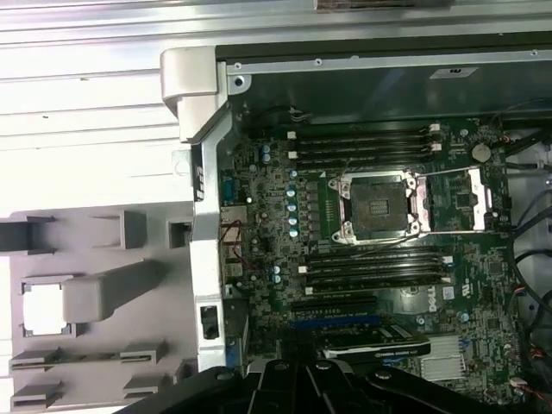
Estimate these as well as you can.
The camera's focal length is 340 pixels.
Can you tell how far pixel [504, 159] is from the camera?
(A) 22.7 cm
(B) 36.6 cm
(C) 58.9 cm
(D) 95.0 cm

B

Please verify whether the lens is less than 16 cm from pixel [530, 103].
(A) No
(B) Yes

A

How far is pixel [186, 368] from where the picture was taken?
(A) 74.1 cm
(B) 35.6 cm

B

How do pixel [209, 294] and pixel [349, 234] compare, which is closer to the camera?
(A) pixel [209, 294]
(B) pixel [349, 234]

A

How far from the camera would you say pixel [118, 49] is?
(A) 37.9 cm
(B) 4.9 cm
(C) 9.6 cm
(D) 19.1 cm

A

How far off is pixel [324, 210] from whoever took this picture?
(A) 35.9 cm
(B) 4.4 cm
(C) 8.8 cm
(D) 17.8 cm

A

